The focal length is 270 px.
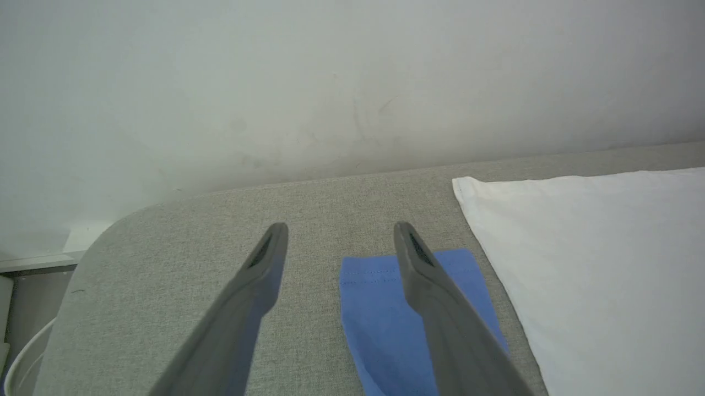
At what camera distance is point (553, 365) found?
16.5 cm

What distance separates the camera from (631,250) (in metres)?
0.207

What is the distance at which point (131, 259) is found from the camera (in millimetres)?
230

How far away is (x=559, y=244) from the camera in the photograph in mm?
214

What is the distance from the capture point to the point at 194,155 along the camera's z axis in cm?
35.0

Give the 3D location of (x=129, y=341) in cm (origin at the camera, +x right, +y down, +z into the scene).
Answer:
(-15.9, 10.8, 18.7)

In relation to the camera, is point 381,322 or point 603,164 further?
point 603,164

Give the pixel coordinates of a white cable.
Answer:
(28, 345)

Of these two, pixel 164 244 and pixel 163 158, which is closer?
pixel 164 244

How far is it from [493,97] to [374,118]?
145 millimetres

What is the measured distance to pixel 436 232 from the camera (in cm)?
22.8

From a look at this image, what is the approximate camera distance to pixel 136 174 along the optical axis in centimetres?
36.4

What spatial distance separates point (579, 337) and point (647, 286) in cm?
7.6

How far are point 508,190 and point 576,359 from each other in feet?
0.453

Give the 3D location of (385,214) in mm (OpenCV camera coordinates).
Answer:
(31, 21, 243)

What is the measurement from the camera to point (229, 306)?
0.210ft

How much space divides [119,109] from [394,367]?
34.9 cm

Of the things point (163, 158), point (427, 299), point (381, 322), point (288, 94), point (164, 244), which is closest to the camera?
point (427, 299)
